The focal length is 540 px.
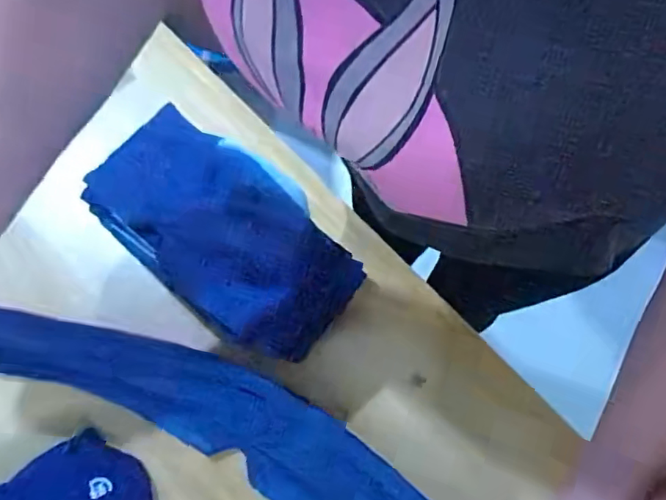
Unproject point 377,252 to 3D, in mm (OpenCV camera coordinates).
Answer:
(59, 4, 677)

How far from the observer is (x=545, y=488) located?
22.23 inches

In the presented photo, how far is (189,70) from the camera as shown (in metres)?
0.702

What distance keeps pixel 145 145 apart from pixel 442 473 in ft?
1.609

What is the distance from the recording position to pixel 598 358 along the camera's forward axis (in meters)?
0.564

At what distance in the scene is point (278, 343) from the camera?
0.597 metres

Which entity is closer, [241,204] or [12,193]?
[12,193]

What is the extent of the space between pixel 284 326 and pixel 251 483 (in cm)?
16.9

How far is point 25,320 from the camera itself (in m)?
0.576

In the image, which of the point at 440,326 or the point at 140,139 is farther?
the point at 440,326

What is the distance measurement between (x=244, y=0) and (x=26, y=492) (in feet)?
1.809

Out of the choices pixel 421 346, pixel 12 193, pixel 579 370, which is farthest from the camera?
pixel 421 346

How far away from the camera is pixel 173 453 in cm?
57.0

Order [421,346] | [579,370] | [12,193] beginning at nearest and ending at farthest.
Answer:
[12,193] → [579,370] → [421,346]

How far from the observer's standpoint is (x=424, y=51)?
201 millimetres

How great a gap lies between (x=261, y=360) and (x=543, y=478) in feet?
1.132

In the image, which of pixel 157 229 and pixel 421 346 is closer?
pixel 157 229

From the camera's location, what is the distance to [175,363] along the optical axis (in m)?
0.587

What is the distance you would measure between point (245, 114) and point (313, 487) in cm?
47.4

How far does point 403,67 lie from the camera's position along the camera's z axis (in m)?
0.211

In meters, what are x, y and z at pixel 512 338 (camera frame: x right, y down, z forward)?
(0.221, 0.108, 0.631)

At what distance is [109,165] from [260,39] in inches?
15.71

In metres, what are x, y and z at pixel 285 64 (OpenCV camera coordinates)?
(-0.020, -0.083, 0.251)
